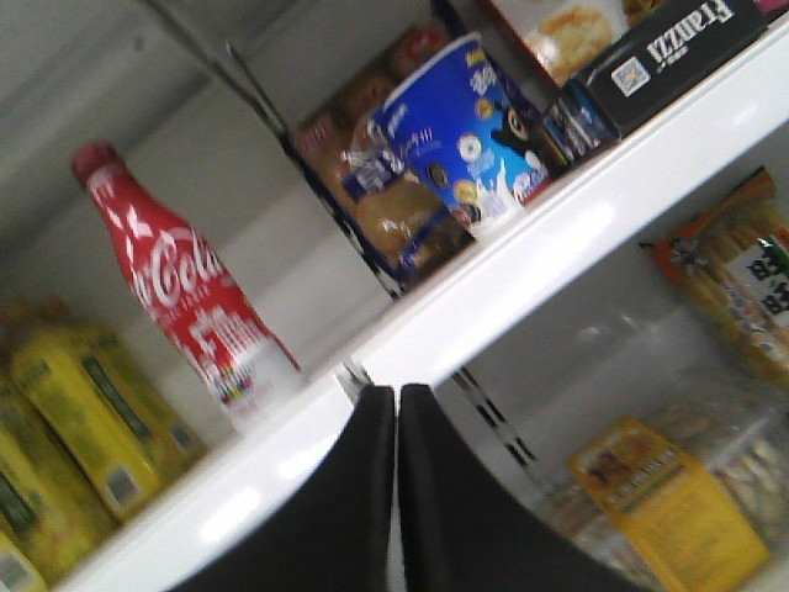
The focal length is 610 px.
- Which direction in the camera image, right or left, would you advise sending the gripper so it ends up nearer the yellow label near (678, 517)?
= right
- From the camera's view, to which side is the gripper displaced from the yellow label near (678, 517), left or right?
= left
